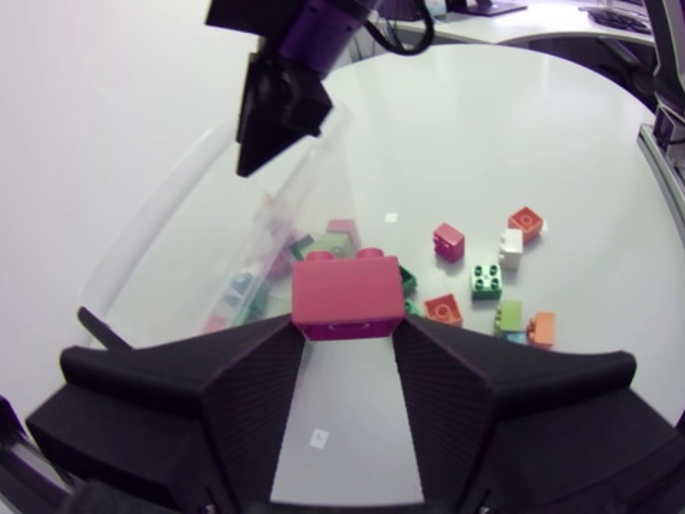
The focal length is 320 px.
To tow the container at 211,200 closer to the centre of the photo, which side of it should the rope be tied to, right or left? Right.
Which border of the frame, right or left, lies nearest the container at 211,200? Left.
